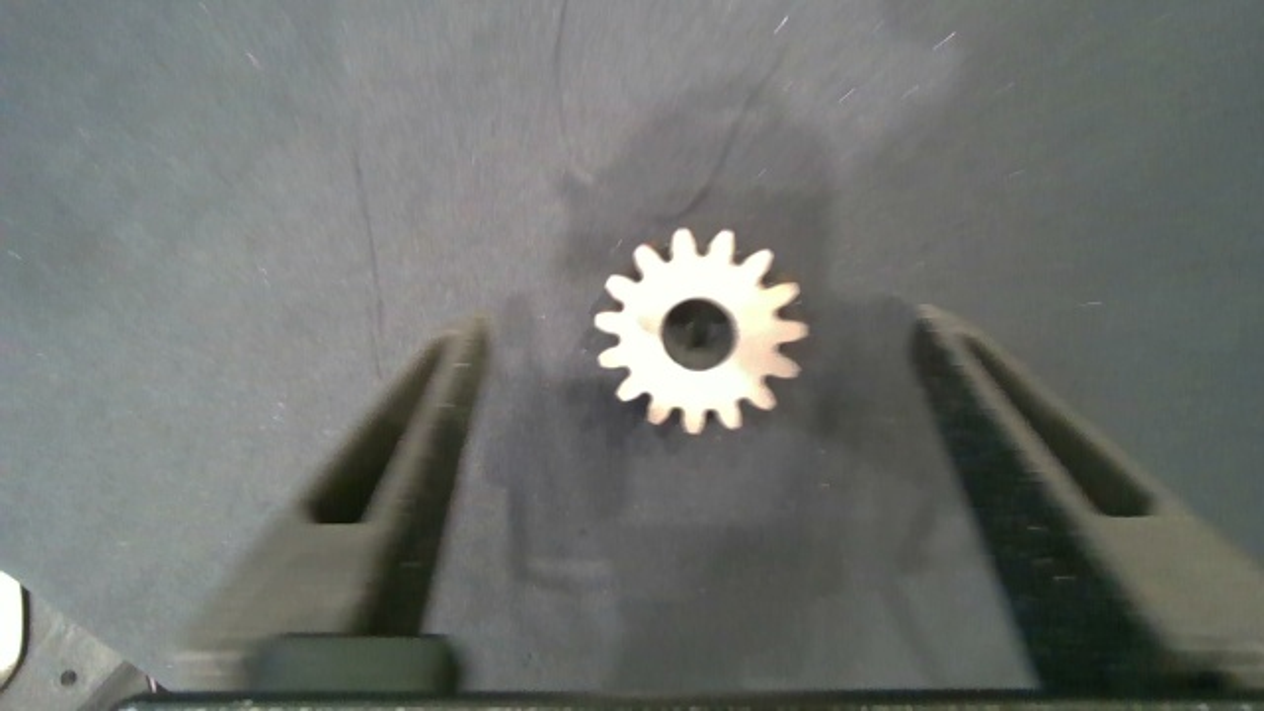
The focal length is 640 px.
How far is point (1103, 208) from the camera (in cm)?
13.6
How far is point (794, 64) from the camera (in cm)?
13.5
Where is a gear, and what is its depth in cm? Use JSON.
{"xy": [696, 283], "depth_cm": 12.5}
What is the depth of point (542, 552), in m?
0.174
